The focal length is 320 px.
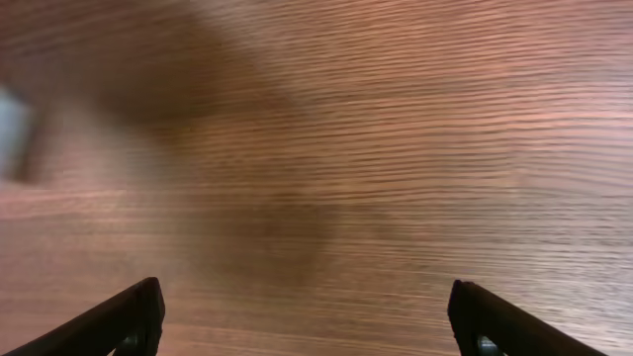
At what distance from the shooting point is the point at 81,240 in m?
0.212

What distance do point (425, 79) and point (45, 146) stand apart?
0.751 feet

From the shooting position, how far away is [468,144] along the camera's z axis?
147 mm

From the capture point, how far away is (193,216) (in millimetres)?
188

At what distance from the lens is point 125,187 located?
194mm

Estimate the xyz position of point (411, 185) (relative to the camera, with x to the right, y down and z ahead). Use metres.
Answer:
(0.048, 0.004, 0.157)

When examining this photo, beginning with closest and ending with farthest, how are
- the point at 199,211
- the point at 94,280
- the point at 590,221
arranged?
the point at 590,221, the point at 199,211, the point at 94,280

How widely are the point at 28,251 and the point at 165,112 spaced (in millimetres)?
158

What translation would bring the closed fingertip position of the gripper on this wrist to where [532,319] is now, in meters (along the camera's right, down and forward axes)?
(0.047, -0.004, -0.027)

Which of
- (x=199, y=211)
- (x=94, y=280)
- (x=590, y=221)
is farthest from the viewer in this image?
(x=94, y=280)

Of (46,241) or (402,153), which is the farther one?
(46,241)

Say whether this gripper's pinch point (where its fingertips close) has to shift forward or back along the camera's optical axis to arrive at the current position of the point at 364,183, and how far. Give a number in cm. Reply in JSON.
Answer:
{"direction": "forward", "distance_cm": 6.7}

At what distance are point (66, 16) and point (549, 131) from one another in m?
0.252

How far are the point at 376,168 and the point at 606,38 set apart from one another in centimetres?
10.5

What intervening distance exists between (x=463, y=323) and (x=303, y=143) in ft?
0.348

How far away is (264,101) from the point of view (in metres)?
0.163

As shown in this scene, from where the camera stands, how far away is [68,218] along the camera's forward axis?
0.210 m

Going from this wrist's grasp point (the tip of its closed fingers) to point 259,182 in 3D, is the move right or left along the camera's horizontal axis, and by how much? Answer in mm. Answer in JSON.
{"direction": "left", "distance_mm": 29}

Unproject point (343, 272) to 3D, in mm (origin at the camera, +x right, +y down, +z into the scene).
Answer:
(16, 52, 175)

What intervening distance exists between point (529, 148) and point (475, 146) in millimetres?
23

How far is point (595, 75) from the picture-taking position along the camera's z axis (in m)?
0.130

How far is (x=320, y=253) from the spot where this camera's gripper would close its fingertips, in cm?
8.1

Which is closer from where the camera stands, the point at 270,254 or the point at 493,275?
the point at 493,275

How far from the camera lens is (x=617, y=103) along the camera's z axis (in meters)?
0.131

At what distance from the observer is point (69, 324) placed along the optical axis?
0.064 metres

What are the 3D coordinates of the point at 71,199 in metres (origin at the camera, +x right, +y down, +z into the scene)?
(-0.157, 0.015, 0.206)

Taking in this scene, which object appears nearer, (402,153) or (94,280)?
(402,153)
